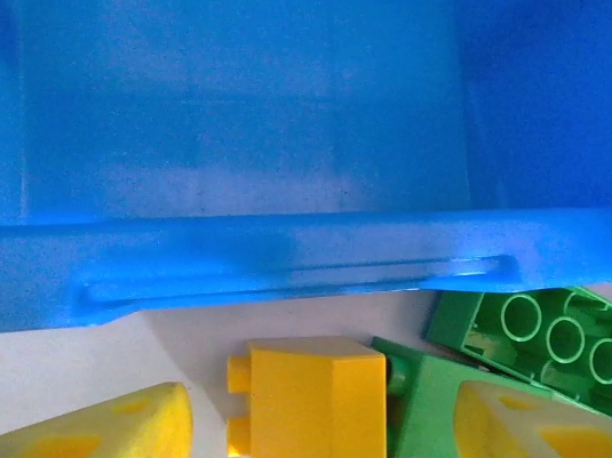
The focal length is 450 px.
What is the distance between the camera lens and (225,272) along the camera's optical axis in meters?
0.07

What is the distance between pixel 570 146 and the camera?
0.345 ft

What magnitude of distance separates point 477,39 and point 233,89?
0.252 feet

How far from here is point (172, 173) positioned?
121mm

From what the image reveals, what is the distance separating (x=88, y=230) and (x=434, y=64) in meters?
0.12

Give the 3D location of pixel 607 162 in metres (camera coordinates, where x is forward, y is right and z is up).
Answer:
(0.095, 0.065, 0.014)

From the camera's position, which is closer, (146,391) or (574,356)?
(146,391)

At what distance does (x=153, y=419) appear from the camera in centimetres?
7.6

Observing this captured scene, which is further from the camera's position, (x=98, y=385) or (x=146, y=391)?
(x=98, y=385)

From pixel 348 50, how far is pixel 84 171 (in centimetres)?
8.2

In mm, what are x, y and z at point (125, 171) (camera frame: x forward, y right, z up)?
(119, -47, 15)

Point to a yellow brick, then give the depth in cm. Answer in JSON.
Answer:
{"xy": [315, 416], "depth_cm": 9.9}

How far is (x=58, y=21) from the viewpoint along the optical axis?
0.12 meters

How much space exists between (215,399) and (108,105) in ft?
0.27

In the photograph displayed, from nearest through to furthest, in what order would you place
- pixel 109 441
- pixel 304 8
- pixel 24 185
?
pixel 109 441 → pixel 24 185 → pixel 304 8

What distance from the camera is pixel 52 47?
4.57 inches

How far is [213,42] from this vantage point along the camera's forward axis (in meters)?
0.13

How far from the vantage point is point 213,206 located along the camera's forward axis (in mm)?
123
